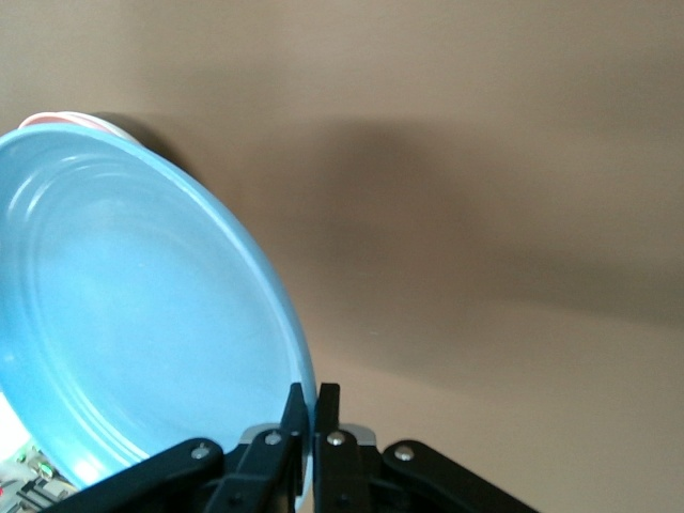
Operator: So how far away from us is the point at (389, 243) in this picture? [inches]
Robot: 11.5 in.
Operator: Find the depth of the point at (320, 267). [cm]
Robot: 33.0 cm.
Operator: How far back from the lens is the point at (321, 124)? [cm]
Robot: 27.1 cm.
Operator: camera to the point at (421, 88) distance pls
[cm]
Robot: 23.4 cm.
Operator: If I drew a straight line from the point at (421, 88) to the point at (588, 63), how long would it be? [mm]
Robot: 82 mm.
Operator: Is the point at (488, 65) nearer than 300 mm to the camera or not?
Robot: Yep.
